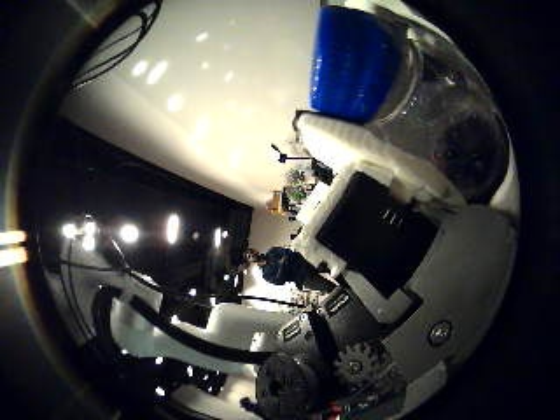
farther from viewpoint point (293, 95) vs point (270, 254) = point (270, 254)
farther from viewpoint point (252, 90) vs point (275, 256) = point (275, 256)
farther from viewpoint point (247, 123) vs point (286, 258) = point (286, 258)
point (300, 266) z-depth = 5.4 feet
